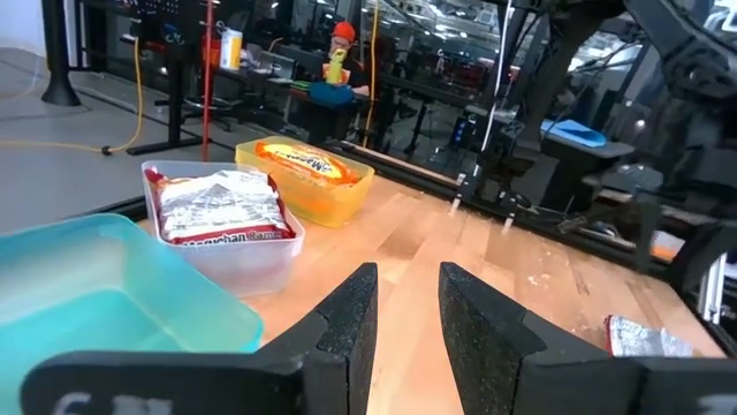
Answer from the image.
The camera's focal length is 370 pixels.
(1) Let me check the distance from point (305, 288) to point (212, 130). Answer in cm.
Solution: 332 centimetres
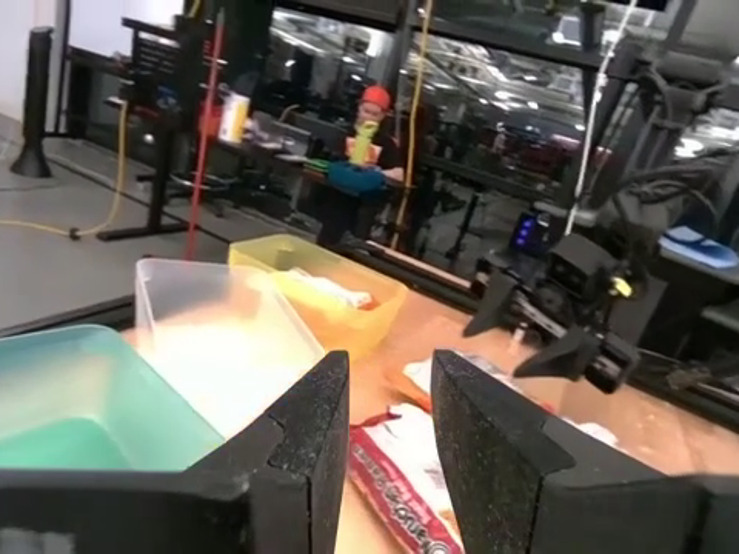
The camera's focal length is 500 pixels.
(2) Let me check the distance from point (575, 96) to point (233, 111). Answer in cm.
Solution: 224 centimetres
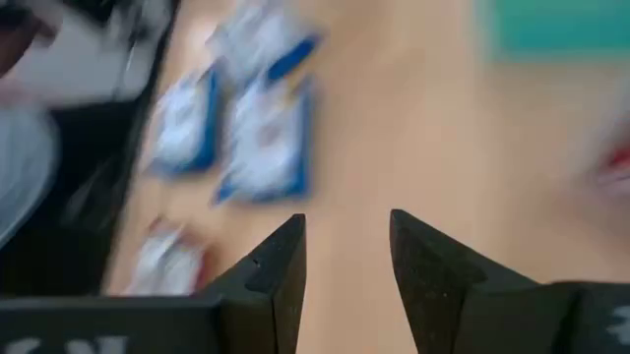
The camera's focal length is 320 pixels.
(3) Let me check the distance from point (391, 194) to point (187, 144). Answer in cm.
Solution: 25 centimetres
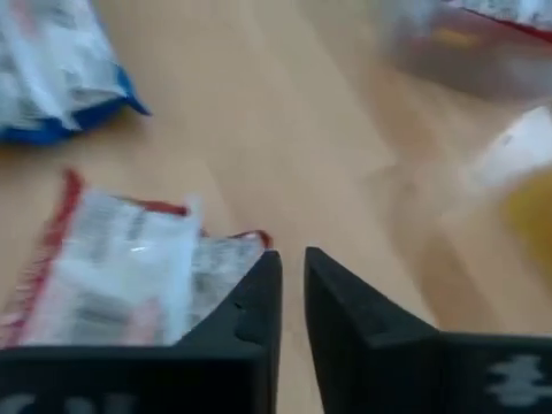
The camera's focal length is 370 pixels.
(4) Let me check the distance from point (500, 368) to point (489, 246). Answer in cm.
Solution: 28 centimetres
